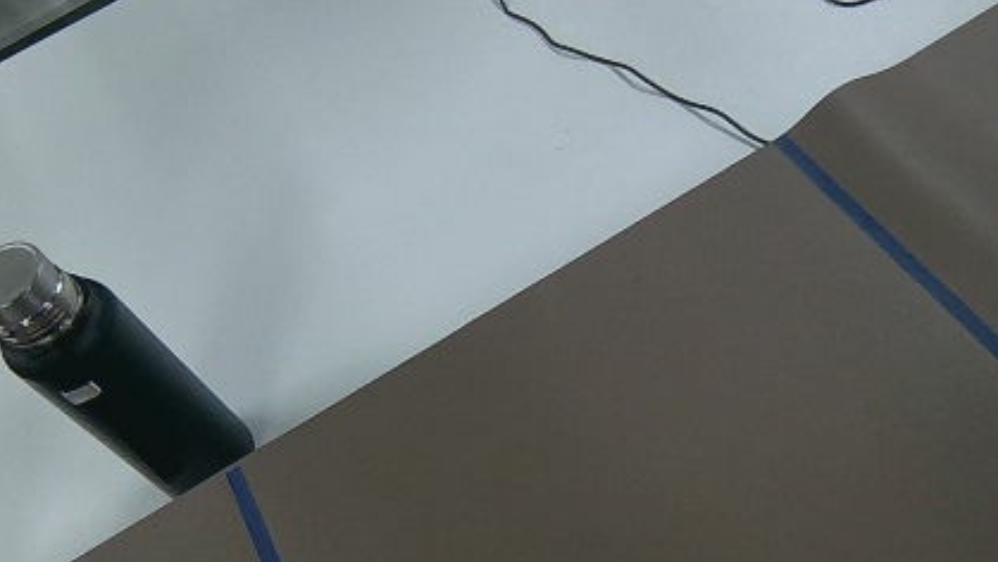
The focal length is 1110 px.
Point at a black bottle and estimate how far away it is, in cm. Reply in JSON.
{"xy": [70, 336], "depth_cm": 61.8}
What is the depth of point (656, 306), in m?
0.67
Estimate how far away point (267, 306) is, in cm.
86.8
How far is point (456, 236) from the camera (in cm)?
86.9
